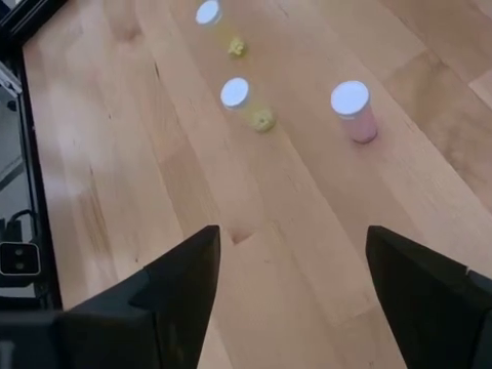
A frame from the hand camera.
approach-axis distance from the fingertips to the pinkish bottle located at (x=351, y=95):
14.2 centimetres
left-right and up-down from the gripper's centerline to the yellowish bottle located at (x=241, y=103):
left 2.8 centimetres / up 2.2 centimetres
end effector to the round white cap located at (x=207, y=15) axial:
25.5 centimetres
the pinkish bottle located at (x=351, y=95) vertical offset from gripper line, tool frame:
up 3.2 centimetres
left/right shift for the round white cap located at (x=207, y=15):
left 6.3 centimetres
the pinkish bottle located at (x=351, y=95) lateral offset from jaws:
right 5.1 centimetres
the yellowish bottle located at (x=241, y=103) along-axis distance ahead of gripper:
18.2 centimetres
